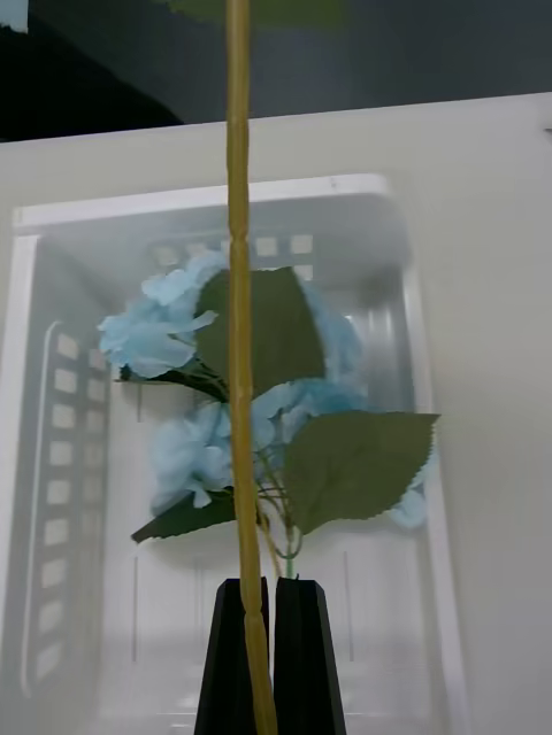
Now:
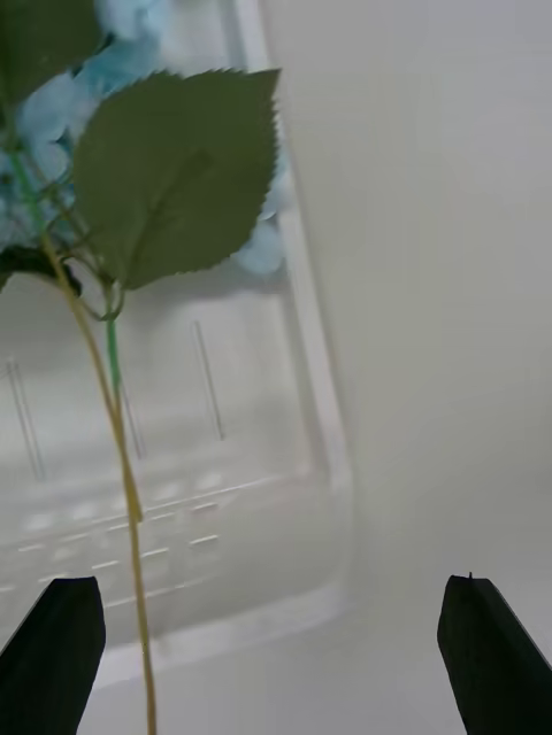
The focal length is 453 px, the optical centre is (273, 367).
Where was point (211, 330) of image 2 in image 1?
[355, 560]
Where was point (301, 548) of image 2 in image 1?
out of view
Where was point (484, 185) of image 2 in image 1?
out of view
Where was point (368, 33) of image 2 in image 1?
[509, 336]
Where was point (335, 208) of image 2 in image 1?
[472, 470]
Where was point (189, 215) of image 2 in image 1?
[357, 484]
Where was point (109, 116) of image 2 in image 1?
[318, 428]
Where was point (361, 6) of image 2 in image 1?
[504, 316]
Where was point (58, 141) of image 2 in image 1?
[271, 419]
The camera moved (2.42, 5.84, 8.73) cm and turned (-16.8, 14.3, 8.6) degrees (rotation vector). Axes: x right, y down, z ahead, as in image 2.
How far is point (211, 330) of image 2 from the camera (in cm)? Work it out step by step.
Same point in image 1: (355, 560)
Lens distortion: small
With the camera's turn undone = (355, 560) rotated by (16.8, -14.3, -8.6) degrees = (255, 410)
Disparity in y = 410 - 330 = 80 px
Pixels from centre = 410 - 367 = 43 px
Depth = (focal length · move down - pixels from centre · move ahead) / disparity = (453 · 5.84 - 43 · 8.73) / 80 = (2645.52 - 375.39) / 80 = 2270.13 / 80 = 28.4 cm
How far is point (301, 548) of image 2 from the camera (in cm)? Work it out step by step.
Same point in image 1: out of view, so can't triangulate
Estimated depth ≈ 29.9 cm
